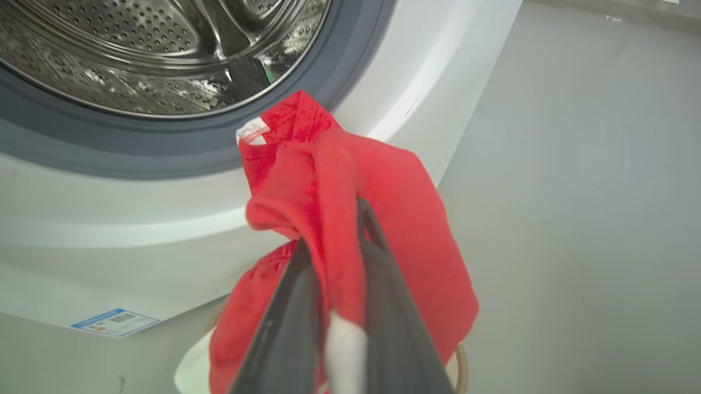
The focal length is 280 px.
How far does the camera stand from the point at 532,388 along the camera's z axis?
44.0 centimetres

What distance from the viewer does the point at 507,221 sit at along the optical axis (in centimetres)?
59.8

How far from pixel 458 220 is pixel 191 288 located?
1.672 feet

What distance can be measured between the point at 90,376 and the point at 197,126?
494mm

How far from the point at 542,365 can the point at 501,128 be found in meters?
0.56

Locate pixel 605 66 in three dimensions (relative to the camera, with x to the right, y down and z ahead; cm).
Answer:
(86.2, -44.2, 90.7)

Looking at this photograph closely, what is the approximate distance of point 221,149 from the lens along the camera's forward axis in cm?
27.3

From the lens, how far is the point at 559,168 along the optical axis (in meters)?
0.67

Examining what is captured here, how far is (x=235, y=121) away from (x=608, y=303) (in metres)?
0.69

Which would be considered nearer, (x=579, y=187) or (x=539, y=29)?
(x=579, y=187)

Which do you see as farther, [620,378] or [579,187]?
[579,187]

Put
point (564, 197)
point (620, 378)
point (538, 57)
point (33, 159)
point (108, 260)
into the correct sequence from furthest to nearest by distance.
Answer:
1. point (538, 57)
2. point (564, 197)
3. point (620, 378)
4. point (108, 260)
5. point (33, 159)

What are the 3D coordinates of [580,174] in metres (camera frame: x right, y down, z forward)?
(0.550, -0.053, 0.661)

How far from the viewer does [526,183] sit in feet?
2.13

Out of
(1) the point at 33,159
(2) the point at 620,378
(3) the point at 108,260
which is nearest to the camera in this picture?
(1) the point at 33,159

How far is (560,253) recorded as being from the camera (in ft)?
1.83

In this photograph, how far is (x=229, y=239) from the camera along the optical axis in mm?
350

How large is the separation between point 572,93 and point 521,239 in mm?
573

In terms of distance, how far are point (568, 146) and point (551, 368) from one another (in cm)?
54.0

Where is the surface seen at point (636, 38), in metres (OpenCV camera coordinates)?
(1.108, -0.614, 1.013)

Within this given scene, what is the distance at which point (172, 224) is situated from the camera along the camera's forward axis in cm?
31.1

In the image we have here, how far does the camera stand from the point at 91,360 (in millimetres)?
462

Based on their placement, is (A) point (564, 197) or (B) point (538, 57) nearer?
(A) point (564, 197)
